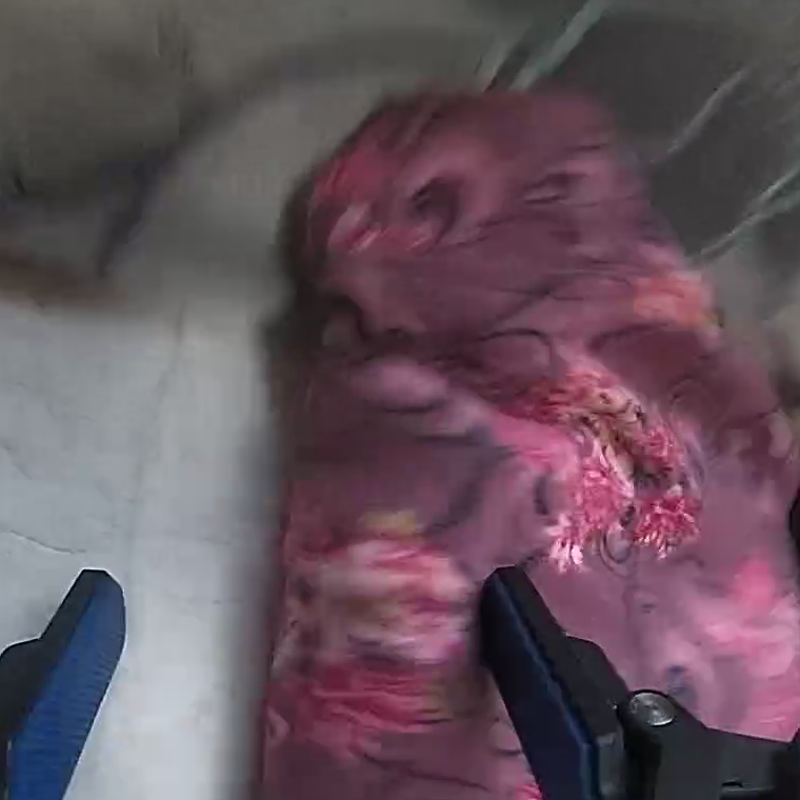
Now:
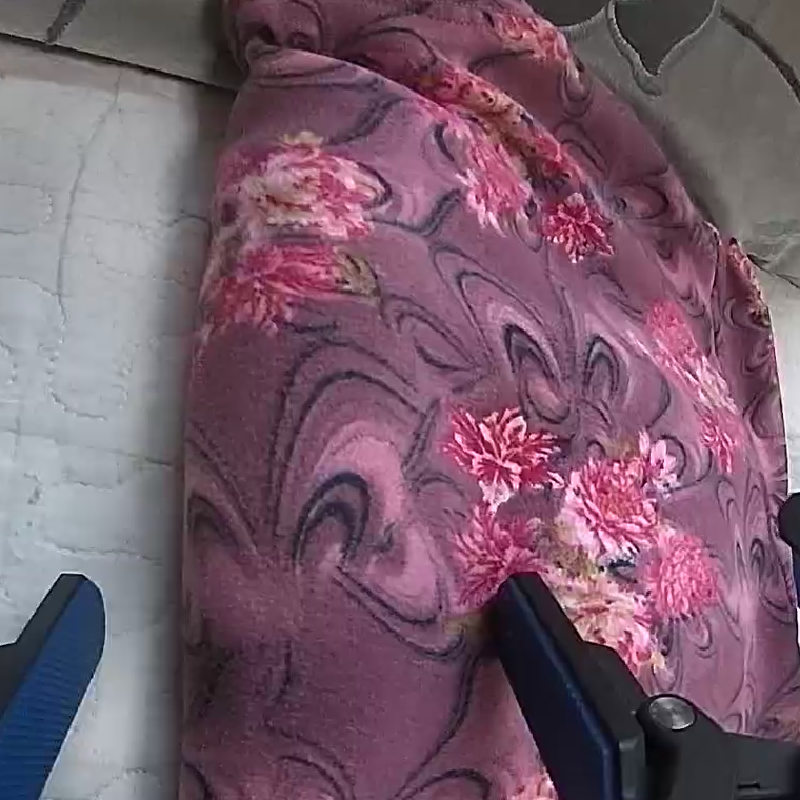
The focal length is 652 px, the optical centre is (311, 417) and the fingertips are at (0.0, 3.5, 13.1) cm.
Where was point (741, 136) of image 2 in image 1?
out of view
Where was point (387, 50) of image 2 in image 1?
[505, 356]
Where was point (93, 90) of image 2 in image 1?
[152, 333]
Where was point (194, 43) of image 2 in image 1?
[270, 279]
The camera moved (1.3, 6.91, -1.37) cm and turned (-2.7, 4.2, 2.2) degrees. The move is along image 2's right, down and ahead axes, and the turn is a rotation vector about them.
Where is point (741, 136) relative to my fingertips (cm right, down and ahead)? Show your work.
Same point in image 1: out of view, so can't triangulate
Depth ≈ 21.1 cm
Right of the camera ≈ 18.1 cm
Down from the camera ≈ -11.8 cm
Offset = (right, down, depth) − fingertips = (18.1, -11.8, 21.1) − (0.0, 3.5, 13.1) = (18.1, -15.3, 8.0) cm
Is that point where the fingertips would close? no
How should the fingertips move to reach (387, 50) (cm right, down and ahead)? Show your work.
Same point in image 1: (505, 356)
Lens distortion: too large to triangulate
Depth ≈ 14.5 cm
Right of the camera ≈ 1.9 cm
Down from the camera ≈ -9.3 cm
Offset = (right, down, depth) − fingertips = (1.9, -9.3, 14.5) − (0.0, 3.5, 13.1) = (1.9, -12.8, 1.4) cm
Is that point where the fingertips would close? no
